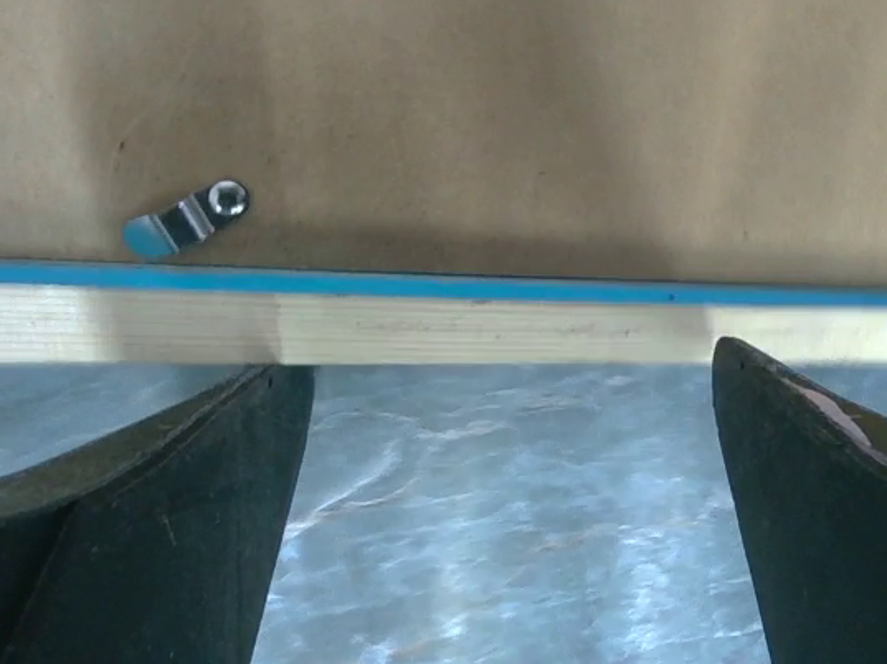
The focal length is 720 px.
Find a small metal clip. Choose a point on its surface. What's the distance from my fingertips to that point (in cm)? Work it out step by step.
Where the fingertips would meet: at (507, 359), depth ≈ 14.9 cm
Small metal clip: at (162, 233), depth ≈ 13.2 cm
Forward = object depth - fingertip depth = 13.2 - 14.9 = -1.7 cm
Right of the fingertips ≈ -6.4 cm
Down from the fingertips ≈ -2.5 cm
Straight-line distance = √(forward² + right² + down²) = √((-1.7)² + (-6.4)² + (-2.5)²) = 7.1 cm
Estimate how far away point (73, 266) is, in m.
0.130
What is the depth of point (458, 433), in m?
0.170
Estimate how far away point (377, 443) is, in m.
0.165
